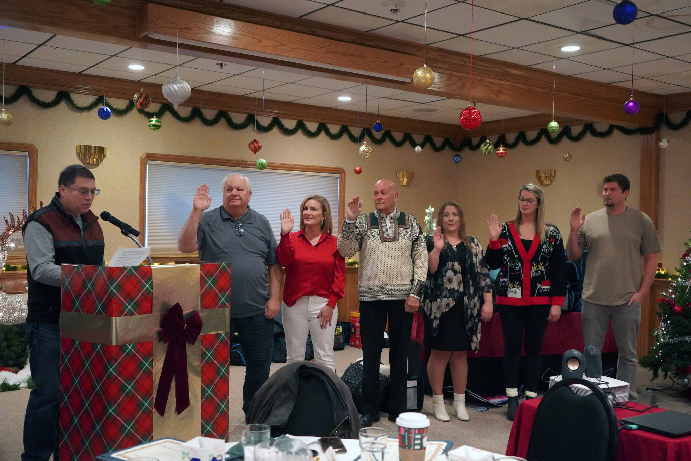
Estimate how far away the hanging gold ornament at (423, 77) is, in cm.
389.8
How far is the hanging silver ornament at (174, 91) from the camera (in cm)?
388.3
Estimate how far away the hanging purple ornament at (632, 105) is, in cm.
479.3
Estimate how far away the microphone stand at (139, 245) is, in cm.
249.6
